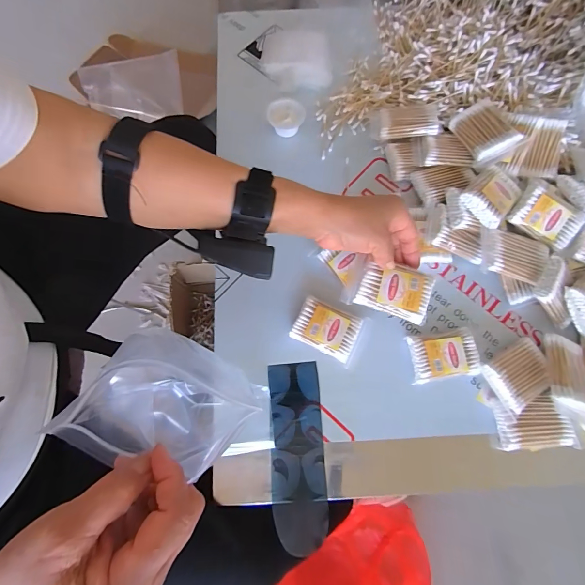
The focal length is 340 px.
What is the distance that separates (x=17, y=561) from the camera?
6.96 inches

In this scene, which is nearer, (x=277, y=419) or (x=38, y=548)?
(x=38, y=548)

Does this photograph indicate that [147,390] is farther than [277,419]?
No

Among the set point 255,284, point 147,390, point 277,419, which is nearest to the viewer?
point 147,390

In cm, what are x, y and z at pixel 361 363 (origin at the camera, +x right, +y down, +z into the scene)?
(8.5, 8.7, 42.5)

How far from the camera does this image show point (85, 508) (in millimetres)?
185

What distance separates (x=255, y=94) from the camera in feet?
1.744

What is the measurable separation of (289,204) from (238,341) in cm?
19.6

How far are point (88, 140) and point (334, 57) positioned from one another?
0.439 meters

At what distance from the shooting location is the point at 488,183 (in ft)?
1.345

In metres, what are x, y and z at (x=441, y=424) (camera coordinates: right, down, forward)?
(0.173, 0.153, 0.406)

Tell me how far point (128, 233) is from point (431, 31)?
0.532 metres

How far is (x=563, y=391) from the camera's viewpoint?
0.367 meters

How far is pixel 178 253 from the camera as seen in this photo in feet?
3.054

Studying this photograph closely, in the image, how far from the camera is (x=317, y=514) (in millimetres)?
380

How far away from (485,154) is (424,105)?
0.366 feet

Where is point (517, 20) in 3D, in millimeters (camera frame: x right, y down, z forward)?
(339, -409, 501)

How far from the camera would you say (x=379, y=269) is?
37.2 centimetres

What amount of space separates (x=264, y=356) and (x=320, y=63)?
43.2cm

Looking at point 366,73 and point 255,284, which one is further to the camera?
point 366,73

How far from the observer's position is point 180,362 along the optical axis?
15.40 inches

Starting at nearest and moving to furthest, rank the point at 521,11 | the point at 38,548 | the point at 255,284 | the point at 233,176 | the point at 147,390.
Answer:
the point at 38,548 → the point at 233,176 → the point at 147,390 → the point at 255,284 → the point at 521,11

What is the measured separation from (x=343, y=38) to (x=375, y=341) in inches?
18.90
